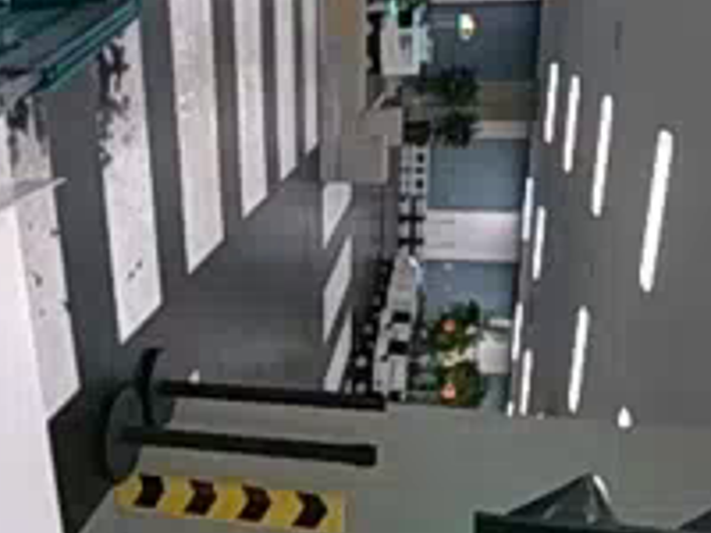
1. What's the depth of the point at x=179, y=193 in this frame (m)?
3.113 m
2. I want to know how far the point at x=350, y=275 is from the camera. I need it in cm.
904.5 cm
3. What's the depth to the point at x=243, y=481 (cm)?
265.9 cm
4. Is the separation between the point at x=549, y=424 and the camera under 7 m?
Yep
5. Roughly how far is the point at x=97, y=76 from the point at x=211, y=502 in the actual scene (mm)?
1455 mm
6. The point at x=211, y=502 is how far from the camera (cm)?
256.1 cm
